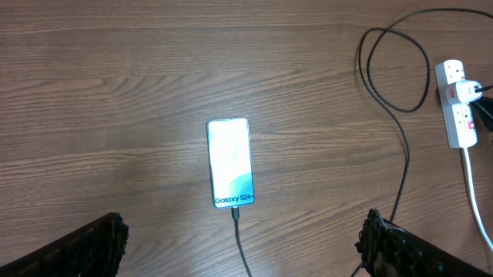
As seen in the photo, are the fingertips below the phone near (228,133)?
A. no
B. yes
B
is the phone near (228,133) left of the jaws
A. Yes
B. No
A
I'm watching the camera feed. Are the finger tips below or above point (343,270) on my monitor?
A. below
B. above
B
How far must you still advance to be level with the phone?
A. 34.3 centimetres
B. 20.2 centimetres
A
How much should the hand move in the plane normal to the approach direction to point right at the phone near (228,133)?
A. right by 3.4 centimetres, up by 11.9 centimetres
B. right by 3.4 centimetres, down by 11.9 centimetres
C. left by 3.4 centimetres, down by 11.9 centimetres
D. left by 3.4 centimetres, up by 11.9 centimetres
C
